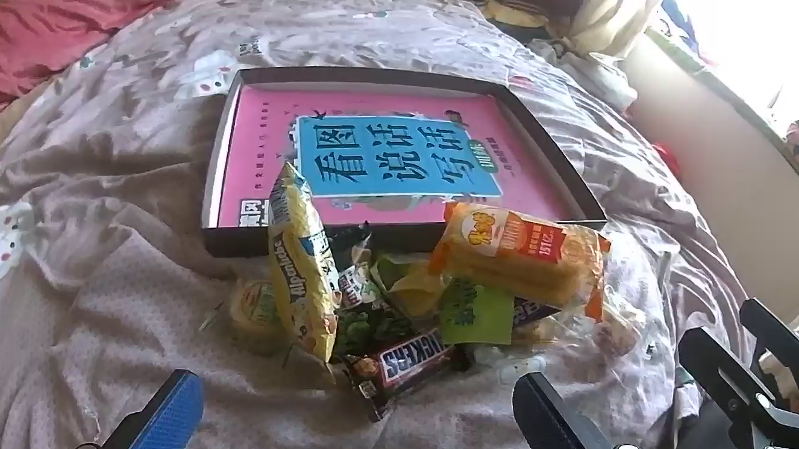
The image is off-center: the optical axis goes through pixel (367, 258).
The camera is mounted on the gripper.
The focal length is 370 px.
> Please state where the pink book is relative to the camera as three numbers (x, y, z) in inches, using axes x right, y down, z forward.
(1.1, -4.0, 12.3)
